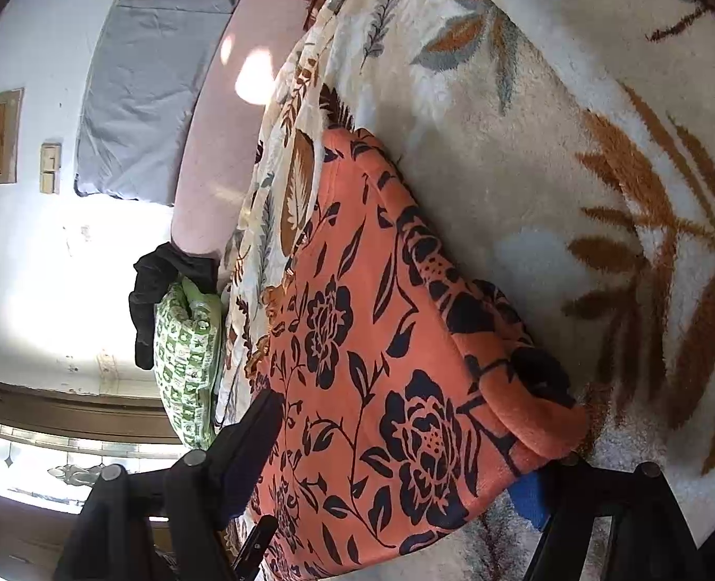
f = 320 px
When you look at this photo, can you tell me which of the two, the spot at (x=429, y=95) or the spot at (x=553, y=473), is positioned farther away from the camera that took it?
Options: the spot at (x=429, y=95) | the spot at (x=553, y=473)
the spot at (x=429, y=95)
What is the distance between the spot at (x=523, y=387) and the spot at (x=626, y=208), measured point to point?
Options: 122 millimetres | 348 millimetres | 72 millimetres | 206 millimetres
72 millimetres
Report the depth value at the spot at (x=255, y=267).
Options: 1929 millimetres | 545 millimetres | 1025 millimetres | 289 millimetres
545 millimetres
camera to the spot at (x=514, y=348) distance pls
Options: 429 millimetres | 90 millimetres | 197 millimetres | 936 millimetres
90 millimetres
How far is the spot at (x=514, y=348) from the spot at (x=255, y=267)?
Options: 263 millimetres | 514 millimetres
514 millimetres
